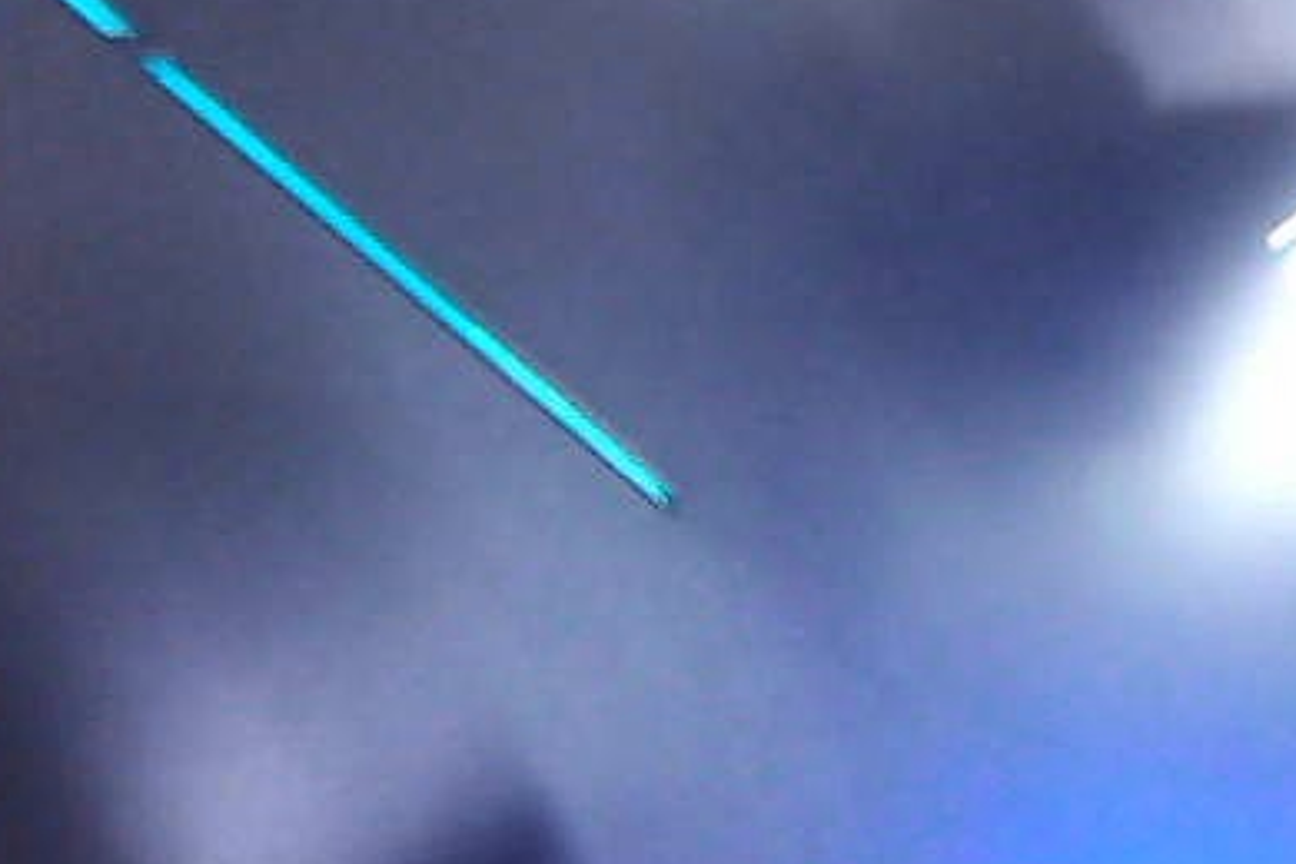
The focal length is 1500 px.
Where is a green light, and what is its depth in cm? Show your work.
Location: (164, 68)
Edges: (145, 53), (671, 501)
Apparent size = sqrt((671 - 145)^2 + (501 - 53)^2) = 691 px
True size: about 6.3 cm
Distance from the camera = focal length * true size / apparent size = 1500 * 6.3 / 691 = 13.7 cm
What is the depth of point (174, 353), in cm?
13.1
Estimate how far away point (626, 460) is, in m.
0.147
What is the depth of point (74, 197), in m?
0.131
